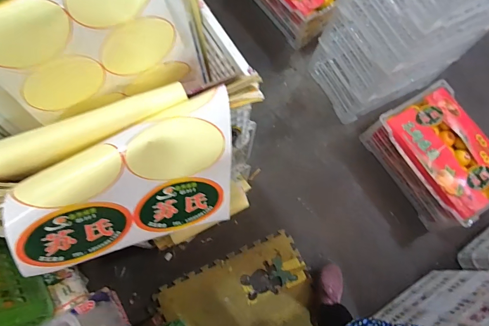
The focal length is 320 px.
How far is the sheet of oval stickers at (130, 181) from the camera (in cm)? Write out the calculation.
Edge pixels: (2, 219), (231, 150)
Real size ≈ 35.1 cm
Size in pixels = √((231 − 2)² + (219 − 150)²) = 239 px
Depth = focal length × real size / size in pixels = 320 × 35.1 / 239 = 47.0 cm
